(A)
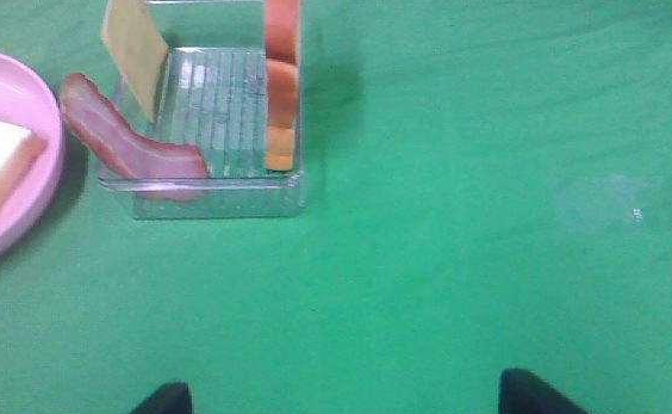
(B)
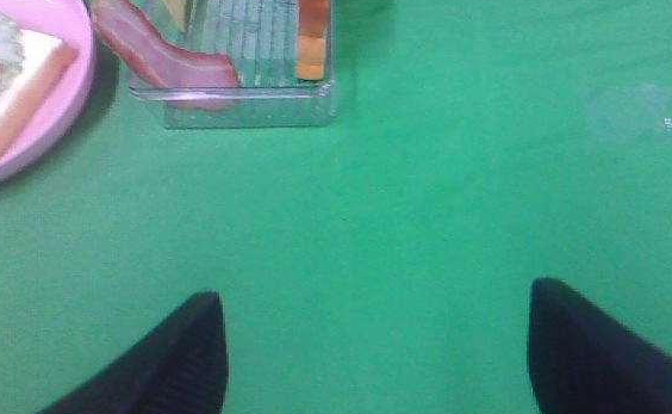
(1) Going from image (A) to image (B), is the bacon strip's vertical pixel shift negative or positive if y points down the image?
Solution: negative
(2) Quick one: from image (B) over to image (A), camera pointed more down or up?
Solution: up
